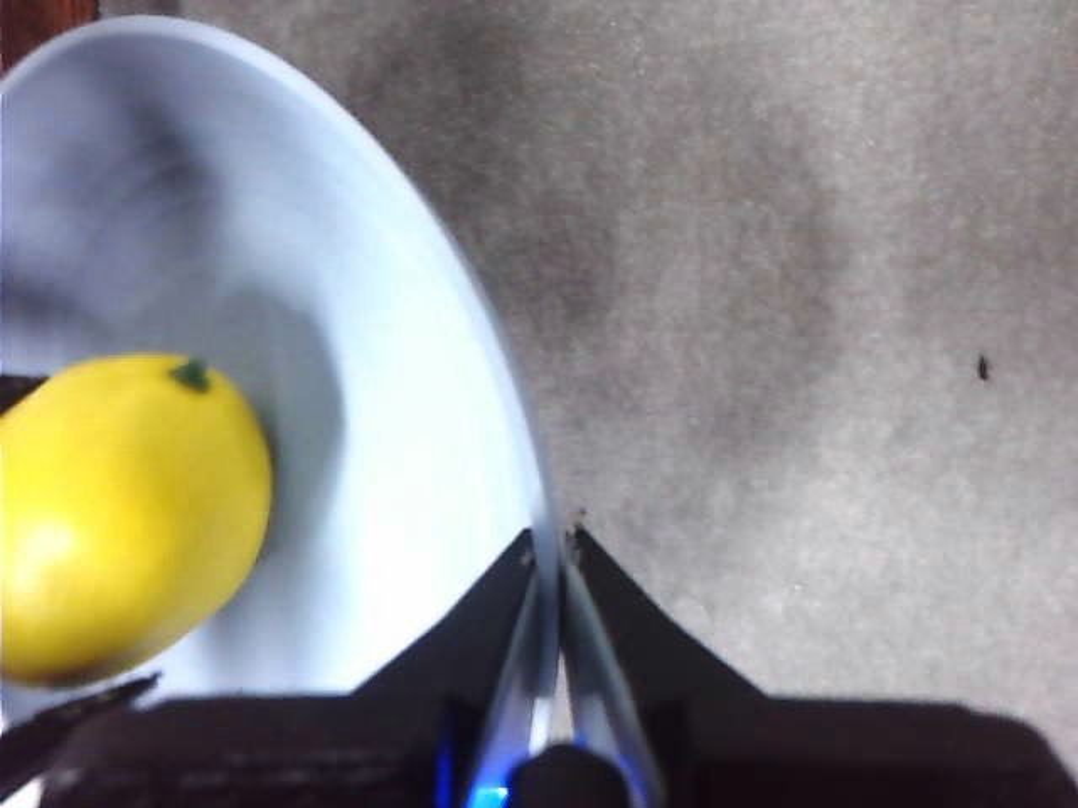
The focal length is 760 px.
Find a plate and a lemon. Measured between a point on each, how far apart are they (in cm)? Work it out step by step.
Plate: pixel (388, 421), depth ~ 16.6 cm
Lemon: pixel (117, 507), depth ~ 14.9 cm
Difference in the image plane ~ 5.1 cm
Depth difference = 16.6 - 14.9 = 1.7 cm
Total distance = sqrt(difference in the image plane**2 + depth difference**2) = sqrt(5.1**2 + 1.7**2) = 5.4 cm
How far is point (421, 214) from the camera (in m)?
0.122
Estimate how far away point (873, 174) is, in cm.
17.9
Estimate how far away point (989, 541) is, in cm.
17.5
